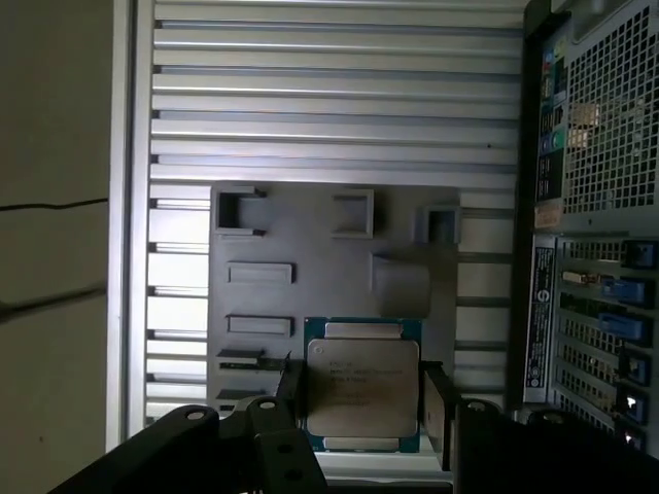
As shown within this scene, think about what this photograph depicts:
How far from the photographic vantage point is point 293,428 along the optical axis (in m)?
0.10

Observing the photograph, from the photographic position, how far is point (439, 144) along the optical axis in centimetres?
35.7

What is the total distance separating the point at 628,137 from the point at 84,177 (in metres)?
1.31

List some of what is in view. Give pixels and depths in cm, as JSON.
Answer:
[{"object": "cpu", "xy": [361, 387], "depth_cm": 15.5}, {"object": "grey fixture plate", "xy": [331, 273], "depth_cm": 35.6}]

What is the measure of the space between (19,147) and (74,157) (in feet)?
0.55

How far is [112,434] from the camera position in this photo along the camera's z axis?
36.8cm

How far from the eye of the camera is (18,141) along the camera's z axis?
118.2 centimetres

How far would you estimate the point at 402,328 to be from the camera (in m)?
0.16

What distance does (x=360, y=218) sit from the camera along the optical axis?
35.4 centimetres

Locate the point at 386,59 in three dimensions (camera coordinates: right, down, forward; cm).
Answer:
(4.9, -16.9, 35.6)

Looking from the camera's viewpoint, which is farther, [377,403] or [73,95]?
[73,95]

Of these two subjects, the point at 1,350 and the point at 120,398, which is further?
the point at 1,350

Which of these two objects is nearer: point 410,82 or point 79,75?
point 410,82

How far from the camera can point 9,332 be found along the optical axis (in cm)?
120.0

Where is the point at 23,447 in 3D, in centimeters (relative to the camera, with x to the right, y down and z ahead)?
(-93.5, 59.4, 122.6)

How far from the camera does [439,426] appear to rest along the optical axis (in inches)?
5.08

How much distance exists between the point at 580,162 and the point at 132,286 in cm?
37.4

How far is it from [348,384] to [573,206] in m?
0.22
